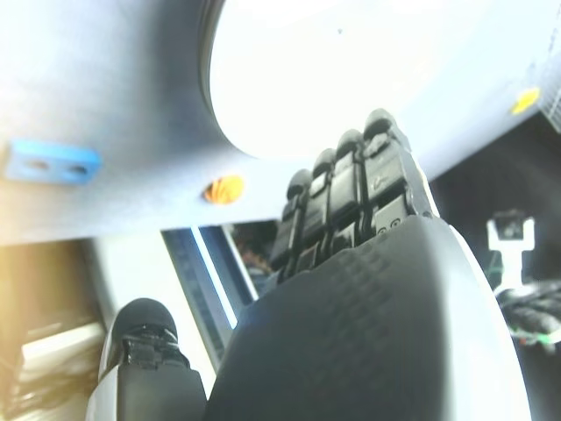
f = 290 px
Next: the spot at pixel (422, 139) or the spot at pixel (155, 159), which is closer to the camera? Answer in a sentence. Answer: The spot at pixel (422, 139) and the spot at pixel (155, 159) differ in depth, and the closer of them is the spot at pixel (155, 159).
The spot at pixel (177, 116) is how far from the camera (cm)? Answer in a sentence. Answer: From where the picture was taken, the spot at pixel (177, 116) is about 19.1 centimetres away.
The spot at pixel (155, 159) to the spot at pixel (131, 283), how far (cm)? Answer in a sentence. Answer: The real-world distance between the spot at pixel (155, 159) and the spot at pixel (131, 283) is approximately 38.0 centimetres.
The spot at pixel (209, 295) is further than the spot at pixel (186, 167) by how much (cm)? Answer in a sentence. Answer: The depth gap between the spot at pixel (186, 167) and the farther spot at pixel (209, 295) is 30.3 centimetres.
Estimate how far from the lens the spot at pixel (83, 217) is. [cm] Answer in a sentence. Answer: The spot at pixel (83, 217) appears at a camera distance of 23.2 centimetres.
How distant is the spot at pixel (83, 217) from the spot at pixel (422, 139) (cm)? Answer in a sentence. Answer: The Euclidean distance from the spot at pixel (422, 139) to the spot at pixel (83, 217) measures 47.6 centimetres.
